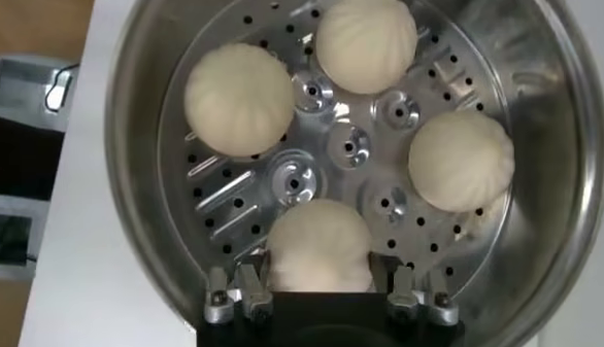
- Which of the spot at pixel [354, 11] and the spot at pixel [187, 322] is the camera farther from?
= spot at pixel [354, 11]
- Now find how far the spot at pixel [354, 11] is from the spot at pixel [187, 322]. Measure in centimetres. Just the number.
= 21.2
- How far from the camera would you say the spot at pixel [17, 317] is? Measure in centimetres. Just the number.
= 101.2
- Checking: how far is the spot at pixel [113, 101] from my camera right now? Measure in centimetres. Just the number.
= 17.8
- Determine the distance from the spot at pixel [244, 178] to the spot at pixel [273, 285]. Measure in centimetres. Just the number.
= 7.9
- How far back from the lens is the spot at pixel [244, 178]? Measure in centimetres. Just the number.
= 24.7
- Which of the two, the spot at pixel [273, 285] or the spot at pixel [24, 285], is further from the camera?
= spot at pixel [24, 285]
